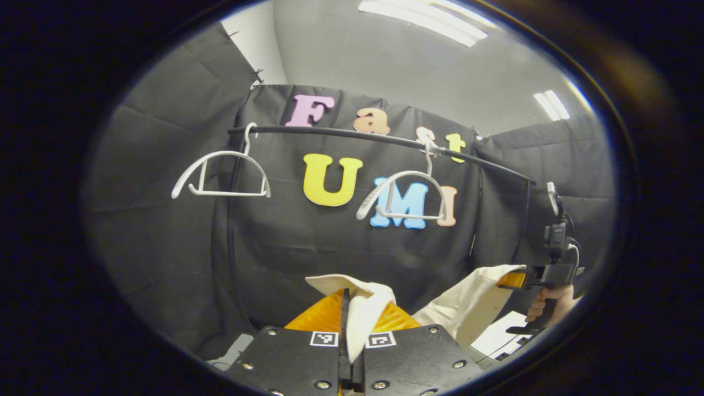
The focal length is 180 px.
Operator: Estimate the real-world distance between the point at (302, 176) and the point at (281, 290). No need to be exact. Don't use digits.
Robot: Eighty-two centimetres.
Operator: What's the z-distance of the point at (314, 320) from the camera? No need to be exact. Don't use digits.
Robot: Nine centimetres.
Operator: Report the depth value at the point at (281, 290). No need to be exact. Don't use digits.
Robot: Ninety-one centimetres.
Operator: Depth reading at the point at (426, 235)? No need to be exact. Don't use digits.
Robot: One hundred thirteen centimetres.
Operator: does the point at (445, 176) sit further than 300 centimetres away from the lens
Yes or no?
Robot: No.
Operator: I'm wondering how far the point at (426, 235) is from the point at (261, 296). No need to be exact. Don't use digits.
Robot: One hundred twenty-one centimetres.
